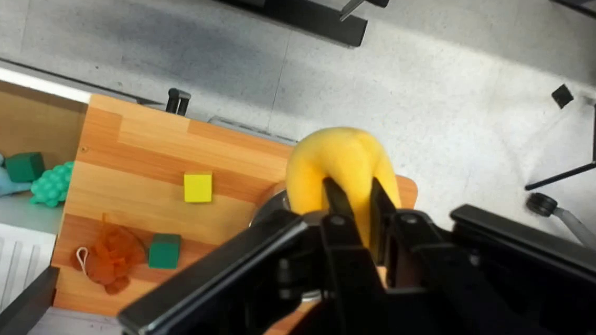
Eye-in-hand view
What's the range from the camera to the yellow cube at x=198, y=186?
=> 16.1 in
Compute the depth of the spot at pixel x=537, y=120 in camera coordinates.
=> 45.5 in
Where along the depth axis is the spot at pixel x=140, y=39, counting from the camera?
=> 36.2 in
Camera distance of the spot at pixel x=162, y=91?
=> 37.4 in
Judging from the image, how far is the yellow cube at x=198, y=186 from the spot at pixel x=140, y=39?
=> 26.2 in
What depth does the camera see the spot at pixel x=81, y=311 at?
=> 17.4 in
